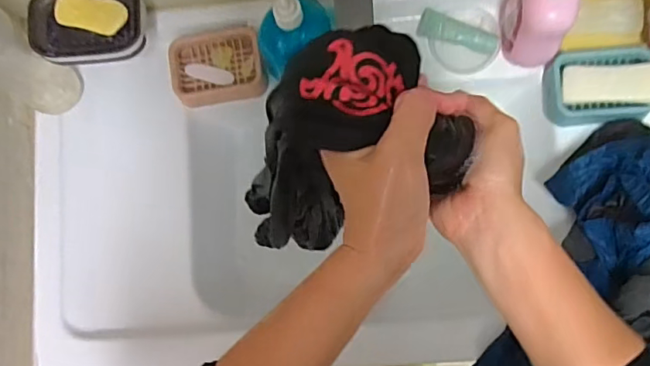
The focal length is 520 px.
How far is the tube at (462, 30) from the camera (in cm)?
68.2
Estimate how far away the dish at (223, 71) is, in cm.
69.3
